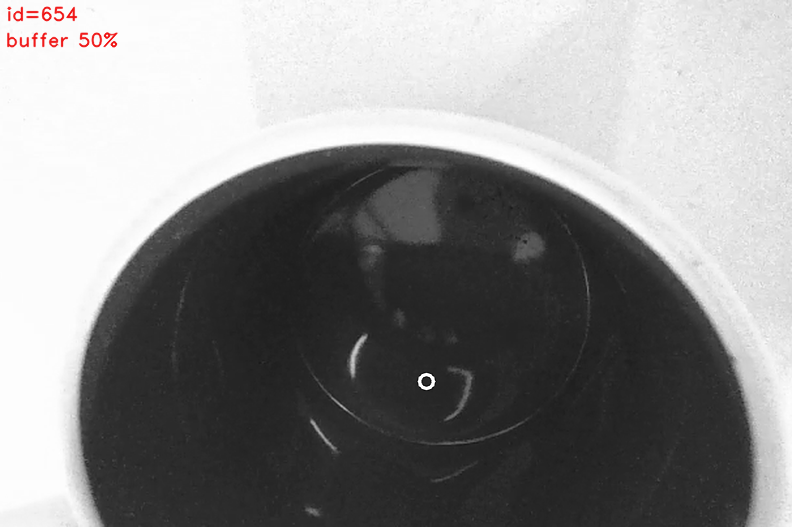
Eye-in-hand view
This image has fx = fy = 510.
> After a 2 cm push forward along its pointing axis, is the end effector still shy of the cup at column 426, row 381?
yep
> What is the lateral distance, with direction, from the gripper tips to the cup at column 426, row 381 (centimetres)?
0.7 to the right
